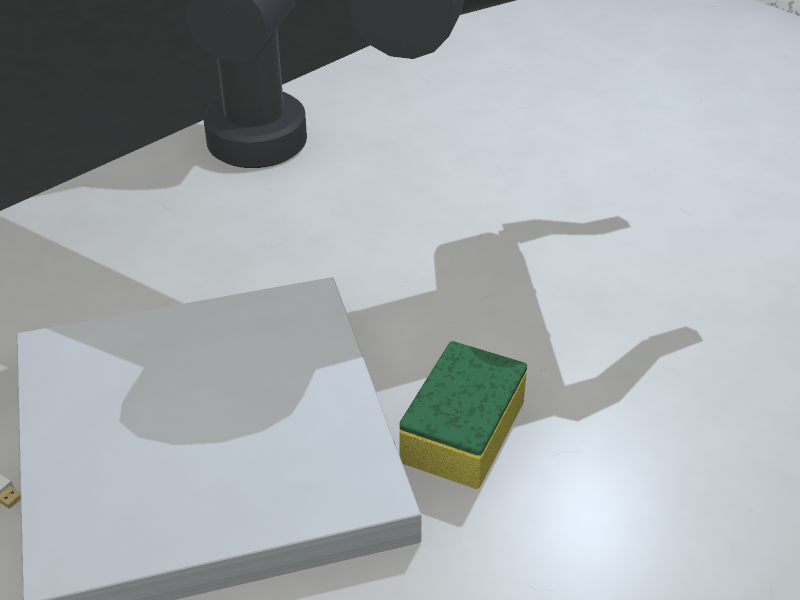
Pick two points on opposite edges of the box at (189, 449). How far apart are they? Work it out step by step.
Actual size ~ 24.0 cm
Edge pixels: (20, 479), (383, 415)
Size in the image = sqrt((383 - 20)**2 + (479 - 415)**2) = 369 px
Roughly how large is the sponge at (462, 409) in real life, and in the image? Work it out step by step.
Actual size ~ 9.7 cm
Edge pixels: (431, 473), (491, 353)
Size in the image = sqrt((491 - 431)**2 + (473 - 353)**2) = 134 px
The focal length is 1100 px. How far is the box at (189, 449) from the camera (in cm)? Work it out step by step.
Distance = focal length * actual size / size in the image = 1100 * 24.0 / 369 = 71.5 cm
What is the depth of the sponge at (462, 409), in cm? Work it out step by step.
Distance = focal length * actual size / size in the image = 1100 * 9.7 / 134 = 79.6 cm
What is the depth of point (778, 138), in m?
1.072
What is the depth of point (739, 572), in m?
0.690
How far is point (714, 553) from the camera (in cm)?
70.1
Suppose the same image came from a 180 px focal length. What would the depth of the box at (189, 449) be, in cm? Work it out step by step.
Distance = focal length * actual size / size in the image = 180 * 24.0 / 369 = 11.7 cm
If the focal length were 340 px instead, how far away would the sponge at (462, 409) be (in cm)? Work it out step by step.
Distance = focal length * actual size / size in the image = 340 * 9.7 / 134 = 24.6 cm
